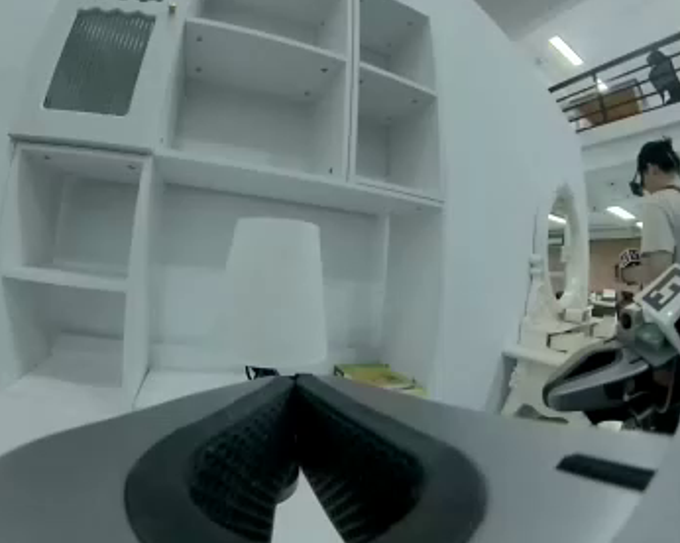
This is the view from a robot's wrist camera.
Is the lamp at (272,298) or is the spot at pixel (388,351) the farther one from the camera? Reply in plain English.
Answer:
From the camera's viewpoint, the farther of the lamp at (272,298) and the spot at pixel (388,351) is the spot at pixel (388,351).
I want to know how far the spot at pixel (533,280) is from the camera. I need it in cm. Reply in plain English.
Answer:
From the viewpoint of this photo, the spot at pixel (533,280) is 141.2 cm away.
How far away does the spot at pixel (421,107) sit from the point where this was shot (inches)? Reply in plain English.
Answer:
The spot at pixel (421,107) lies at roughly 31.3 in from the camera.
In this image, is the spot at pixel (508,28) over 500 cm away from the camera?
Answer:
No.
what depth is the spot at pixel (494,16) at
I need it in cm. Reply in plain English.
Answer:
The spot at pixel (494,16) has a depth from the camera of 231.8 cm.
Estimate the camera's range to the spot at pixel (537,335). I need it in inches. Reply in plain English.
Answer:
The distance between the lens and the spot at pixel (537,335) is 51.6 in.
